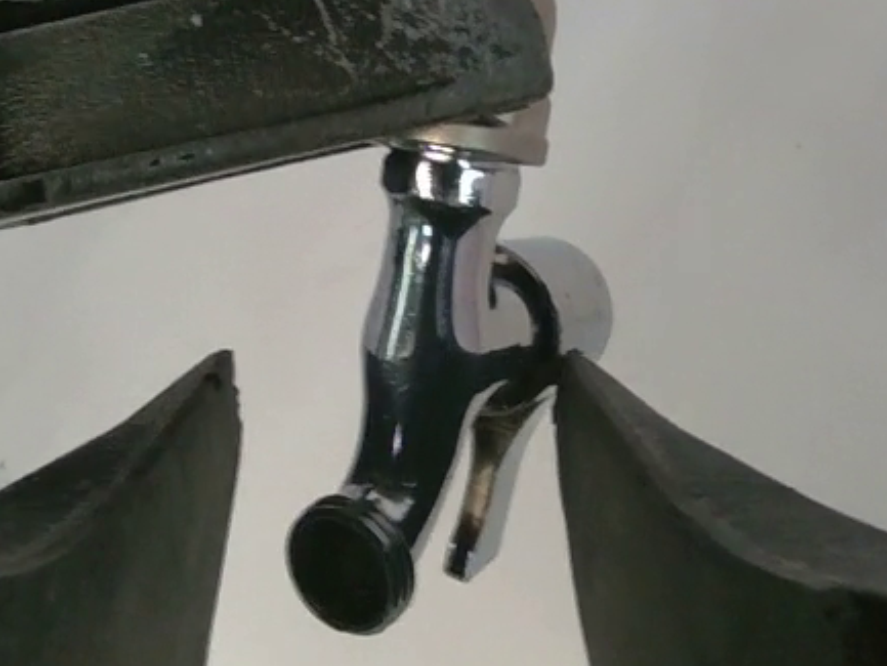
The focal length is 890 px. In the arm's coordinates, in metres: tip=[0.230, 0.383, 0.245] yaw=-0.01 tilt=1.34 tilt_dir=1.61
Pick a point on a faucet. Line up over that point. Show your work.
Faucet: pixel (486, 304)
Going straight down, the gripper lands at: (397, 372)
Error right in the picture ≈ 0.018 m
Error up in the picture ≈ 0.003 m
Picture right, in the arm's axes = (cos(yaw), sin(yaw)) = (cos(-0.01), sin(-0.01)) = (1.000, -0.010)
Picture up, in the arm's axes = (-sin(yaw), cos(yaw)) = (0.010, 1.000)
Move = error right × picture right + error up × picture up = 0.018 × (1.000, -0.010) + 0.003 × (0.010, 1.000) = (0.018, 0.003) m
New position = tip + move = (0.230, 0.383) + (0.018, 0.003) = (0.248, 0.386) m
Distance to move = √(0.018² + 0.003²) = 0.018 m
Lined up already (within 0.02 m)? 0.018 < 0.02, so yes
